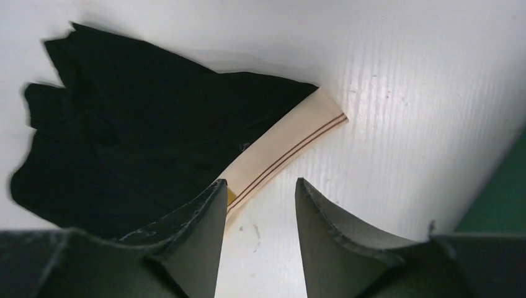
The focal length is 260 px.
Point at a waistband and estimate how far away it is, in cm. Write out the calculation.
Pixel: (285, 149)
Endpoints: (261, 136), (286, 165)
Size in the image = √((286 − 261)² + (165 − 136)²) = 38 px
Real size ≈ 3.4 cm
Distance = focal length × real size / size in the image = 260 × 3.4 / 38 = 23.3 cm
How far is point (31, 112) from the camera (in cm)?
27.2
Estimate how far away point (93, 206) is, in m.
0.296
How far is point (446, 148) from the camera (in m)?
0.206
